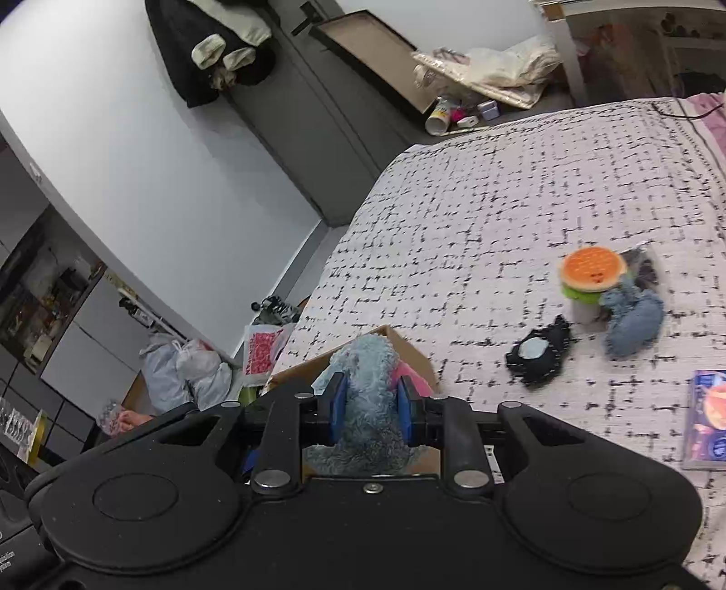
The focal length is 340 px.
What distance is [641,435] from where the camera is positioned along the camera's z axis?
6.92 inches

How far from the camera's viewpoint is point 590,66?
1.872 ft

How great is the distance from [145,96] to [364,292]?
1.351m

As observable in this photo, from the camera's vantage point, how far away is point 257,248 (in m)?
1.487

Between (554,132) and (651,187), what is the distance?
243 millimetres

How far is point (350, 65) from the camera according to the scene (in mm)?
744

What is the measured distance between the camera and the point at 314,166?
5.006ft

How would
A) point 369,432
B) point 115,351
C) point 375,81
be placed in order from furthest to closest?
1. point 115,351
2. point 375,81
3. point 369,432

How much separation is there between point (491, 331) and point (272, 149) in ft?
5.075

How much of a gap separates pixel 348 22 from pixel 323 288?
2.754 feet

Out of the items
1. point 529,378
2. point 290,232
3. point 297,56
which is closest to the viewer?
point 529,378

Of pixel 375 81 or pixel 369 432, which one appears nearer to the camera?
pixel 369 432

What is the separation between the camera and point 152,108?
1025mm

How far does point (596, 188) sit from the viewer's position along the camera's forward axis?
35.6cm

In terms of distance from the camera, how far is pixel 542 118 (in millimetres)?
529

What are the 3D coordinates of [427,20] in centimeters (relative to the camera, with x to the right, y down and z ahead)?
(17.5, -90.4, 81.3)

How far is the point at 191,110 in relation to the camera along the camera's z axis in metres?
1.180

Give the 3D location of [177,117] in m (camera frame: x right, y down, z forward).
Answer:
(-0.846, -0.785, 1.127)

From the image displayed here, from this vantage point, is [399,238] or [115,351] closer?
[399,238]

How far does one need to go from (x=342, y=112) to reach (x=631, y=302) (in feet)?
4.349

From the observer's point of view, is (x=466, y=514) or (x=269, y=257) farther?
(x=269, y=257)

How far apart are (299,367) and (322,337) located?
155 mm

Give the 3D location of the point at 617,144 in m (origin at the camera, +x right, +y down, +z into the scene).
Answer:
(0.369, -0.234, 0.373)
